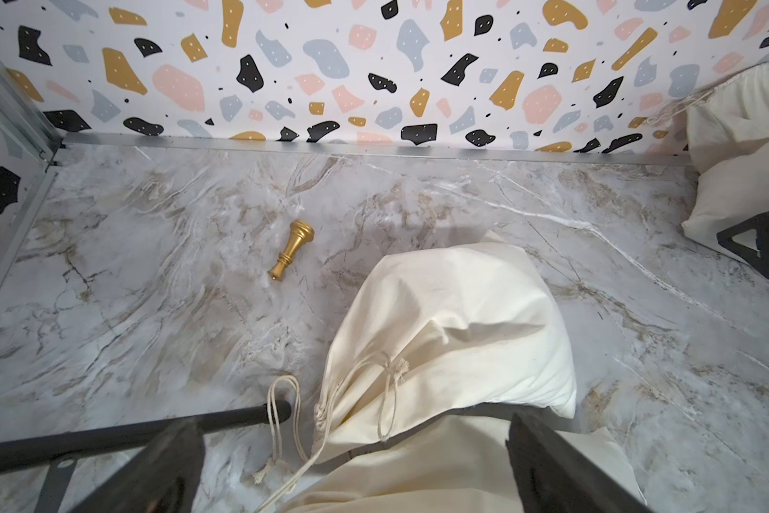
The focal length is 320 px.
Q1. Find the left/right offset of the drawstring at (394, 368) relative to the tips of the gripper. I need it in millimetres. Just the number. Count left as positive.
A1. -29

Q2. What's the left-right and up-down distance between where the gripper is pointing and the cream bag at (441, 479)? I need it in millimetres. Just the number. Use signs: + is left and down.
A2. [-63, 153]

Q3. Along the gripper's forward direction, how far do the fingertips have left to the drawstring at (394, 368)? I need it in millimetres. Just the number.
A3. 116

Q4. What's the approach-axis offset to the cream bag at (441, 479) from the fingertips? I need it in millimetres. Just the number.
A4. 74

